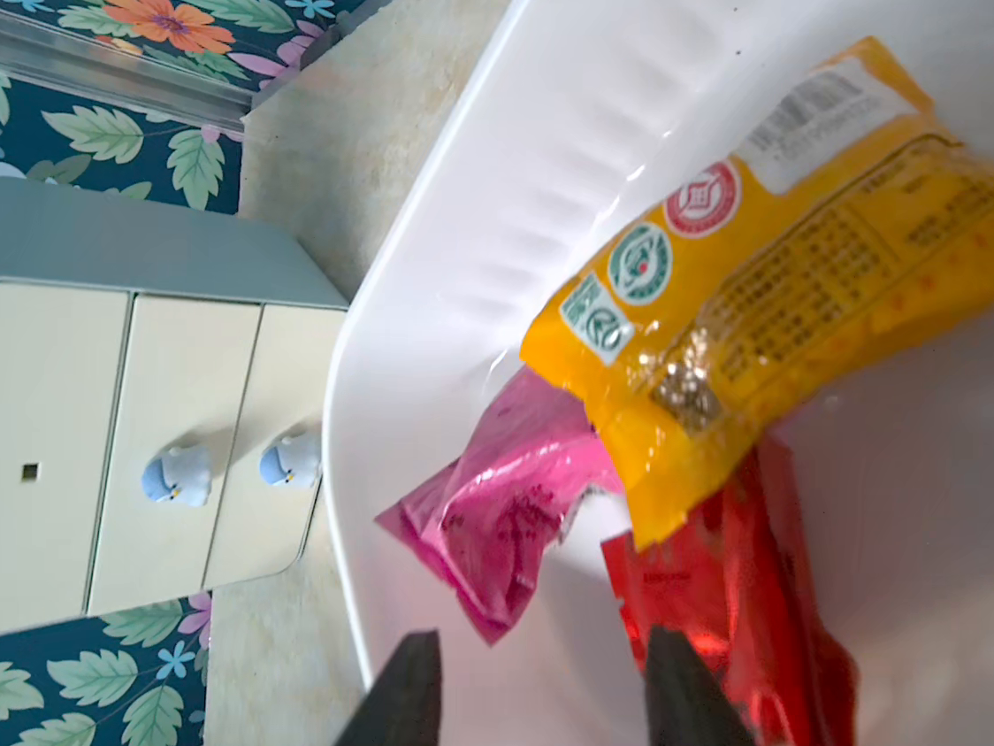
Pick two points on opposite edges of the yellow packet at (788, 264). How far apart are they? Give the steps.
Real size ~ 4.3 cm
Edges: (716, 162), (860, 366)
Size in pixels = sqrt((860 - 716)**2 + (366 - 162)**2) = 250 px
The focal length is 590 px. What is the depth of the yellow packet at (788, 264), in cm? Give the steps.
Depth = focal length * real size / size in pixels = 590 * 4.3 / 250 = 10.1 cm
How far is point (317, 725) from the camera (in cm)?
33.9
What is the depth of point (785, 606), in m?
0.110
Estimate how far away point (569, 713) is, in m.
0.185
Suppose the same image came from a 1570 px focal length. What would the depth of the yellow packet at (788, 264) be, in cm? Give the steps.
Depth = focal length * real size / size in pixels = 1570 * 4.3 / 250 = 27.0 cm
